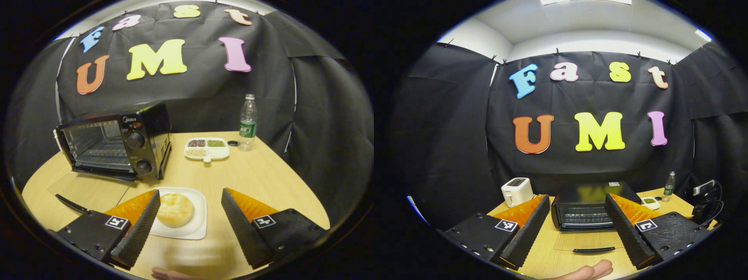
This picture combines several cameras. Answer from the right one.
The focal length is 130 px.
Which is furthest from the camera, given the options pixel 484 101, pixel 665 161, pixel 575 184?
pixel 484 101

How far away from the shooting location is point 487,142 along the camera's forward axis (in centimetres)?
87.4

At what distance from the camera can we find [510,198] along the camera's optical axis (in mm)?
548

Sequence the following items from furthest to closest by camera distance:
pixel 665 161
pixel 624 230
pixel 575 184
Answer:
pixel 665 161, pixel 575 184, pixel 624 230

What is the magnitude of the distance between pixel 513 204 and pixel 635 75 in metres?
1.300

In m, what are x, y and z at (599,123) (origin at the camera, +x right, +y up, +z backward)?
(0.249, 0.126, -0.789)

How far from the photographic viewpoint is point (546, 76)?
85.0cm

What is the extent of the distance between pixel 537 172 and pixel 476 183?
47.8 cm

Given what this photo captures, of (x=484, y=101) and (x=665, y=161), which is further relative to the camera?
(x=484, y=101)

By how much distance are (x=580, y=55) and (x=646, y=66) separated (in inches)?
22.95

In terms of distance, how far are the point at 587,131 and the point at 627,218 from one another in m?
0.735

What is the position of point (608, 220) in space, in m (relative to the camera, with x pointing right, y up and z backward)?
(0.182, -0.385, -0.394)

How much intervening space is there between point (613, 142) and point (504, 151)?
0.773 meters

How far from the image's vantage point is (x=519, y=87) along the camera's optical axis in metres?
0.883

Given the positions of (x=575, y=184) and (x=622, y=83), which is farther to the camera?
(x=622, y=83)

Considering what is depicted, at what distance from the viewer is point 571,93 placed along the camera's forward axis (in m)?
0.817

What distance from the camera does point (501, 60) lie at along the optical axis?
0.924m

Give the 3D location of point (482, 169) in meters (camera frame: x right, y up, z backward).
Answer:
(-0.589, -0.238, -0.757)

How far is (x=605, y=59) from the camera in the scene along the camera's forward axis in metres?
0.778

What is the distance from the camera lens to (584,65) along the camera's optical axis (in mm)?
808

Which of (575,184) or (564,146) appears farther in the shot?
(564,146)

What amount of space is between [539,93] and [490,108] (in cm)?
42.5

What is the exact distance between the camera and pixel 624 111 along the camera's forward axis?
29.79 inches
